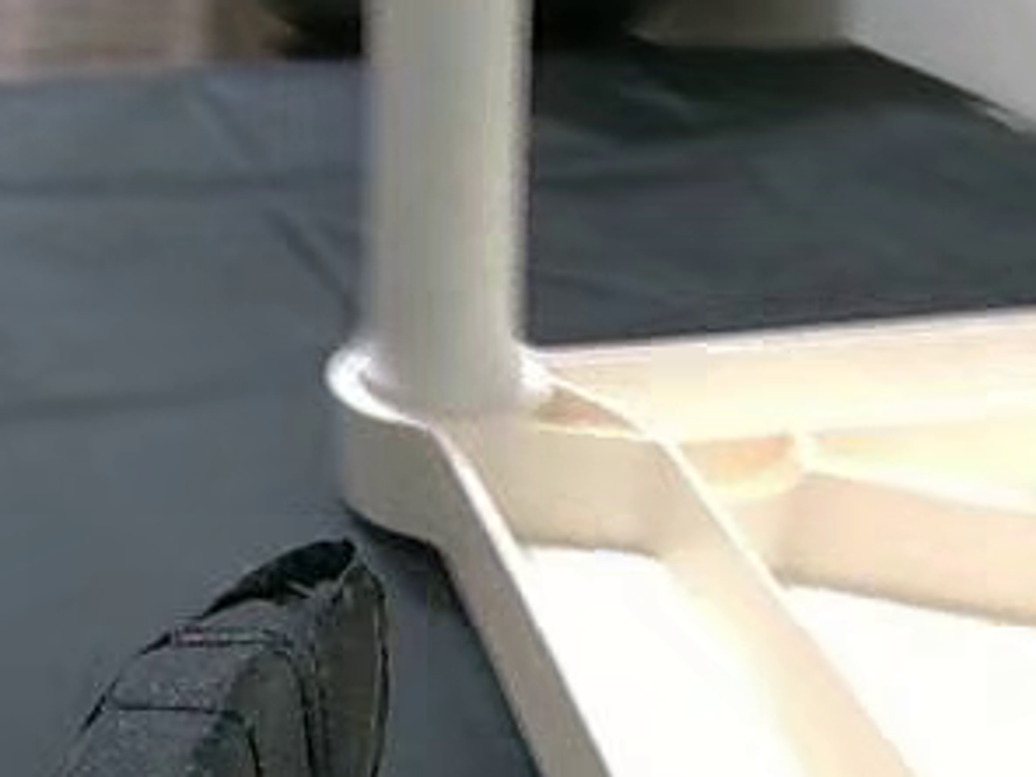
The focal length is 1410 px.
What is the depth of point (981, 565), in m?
0.343
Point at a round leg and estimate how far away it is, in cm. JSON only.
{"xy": [449, 8], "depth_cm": 32.4}
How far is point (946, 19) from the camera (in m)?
0.876
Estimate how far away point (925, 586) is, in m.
0.346
